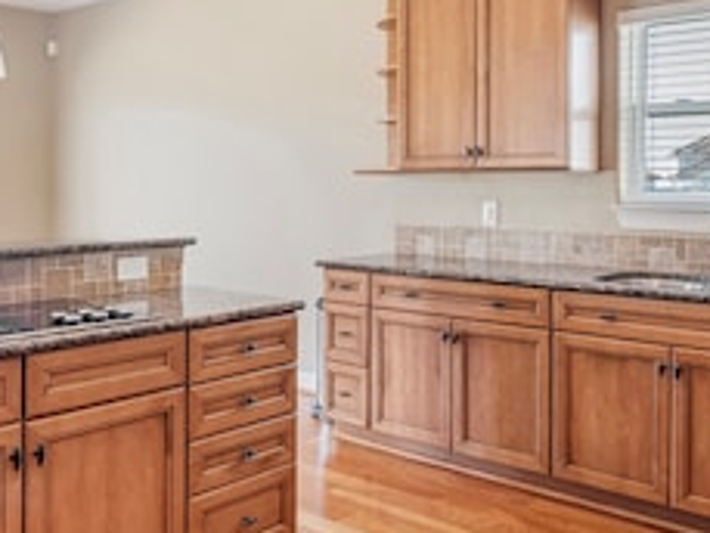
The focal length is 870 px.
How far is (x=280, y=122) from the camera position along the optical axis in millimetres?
5275

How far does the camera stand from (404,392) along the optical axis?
4111mm

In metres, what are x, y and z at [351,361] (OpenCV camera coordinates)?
(-0.02, 0.45, 4.32)

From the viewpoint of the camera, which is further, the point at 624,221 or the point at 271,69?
the point at 271,69

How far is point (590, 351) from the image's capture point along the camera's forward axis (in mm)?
3489

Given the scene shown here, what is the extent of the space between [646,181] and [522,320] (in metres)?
0.91

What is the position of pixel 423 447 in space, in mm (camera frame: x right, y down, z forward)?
(309, 820, 4117)

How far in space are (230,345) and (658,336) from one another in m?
1.61

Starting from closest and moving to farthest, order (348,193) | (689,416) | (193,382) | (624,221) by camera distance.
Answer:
(193,382) < (689,416) < (624,221) < (348,193)

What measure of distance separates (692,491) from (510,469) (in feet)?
2.57

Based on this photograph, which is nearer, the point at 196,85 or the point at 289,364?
the point at 289,364

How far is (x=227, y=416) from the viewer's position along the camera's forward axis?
2790mm

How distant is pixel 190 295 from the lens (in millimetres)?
3097

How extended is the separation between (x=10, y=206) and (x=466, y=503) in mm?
4777

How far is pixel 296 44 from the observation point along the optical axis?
513 cm

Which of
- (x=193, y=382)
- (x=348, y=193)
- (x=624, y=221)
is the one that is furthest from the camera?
(x=348, y=193)

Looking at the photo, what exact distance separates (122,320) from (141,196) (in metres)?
3.94

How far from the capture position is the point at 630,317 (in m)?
3.36

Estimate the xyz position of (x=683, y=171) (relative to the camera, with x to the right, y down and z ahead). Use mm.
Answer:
(1444, -430, 3845)

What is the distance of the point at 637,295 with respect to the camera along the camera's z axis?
3.33m

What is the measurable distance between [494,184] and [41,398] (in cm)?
272

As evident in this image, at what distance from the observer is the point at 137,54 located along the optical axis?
622 cm

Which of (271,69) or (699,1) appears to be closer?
(699,1)
